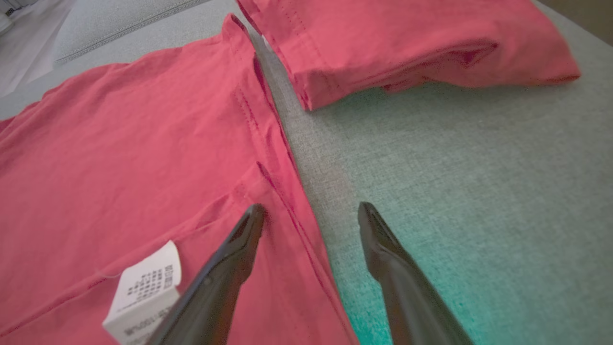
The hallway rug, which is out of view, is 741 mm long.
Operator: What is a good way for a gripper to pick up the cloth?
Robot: Pinch a raised fold gently
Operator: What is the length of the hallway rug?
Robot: The hallway rug is 741 mm long.
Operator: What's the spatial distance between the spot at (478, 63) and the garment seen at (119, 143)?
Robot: Roughly 8.1 in
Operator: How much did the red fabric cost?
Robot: The photo can't tell
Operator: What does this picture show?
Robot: Red cloth with a white tag lies on a grey fabric surface, with two dark gripper fingers reaching in from the bottom.
